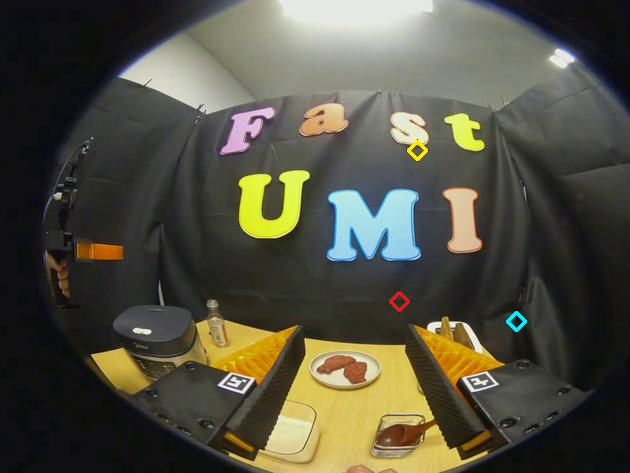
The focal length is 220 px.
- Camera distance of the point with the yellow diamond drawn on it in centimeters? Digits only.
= 76.5
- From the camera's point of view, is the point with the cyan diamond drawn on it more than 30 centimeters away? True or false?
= True
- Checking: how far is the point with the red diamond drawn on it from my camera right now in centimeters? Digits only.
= 70.3
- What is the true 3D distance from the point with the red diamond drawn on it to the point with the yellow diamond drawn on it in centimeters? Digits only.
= 72.3
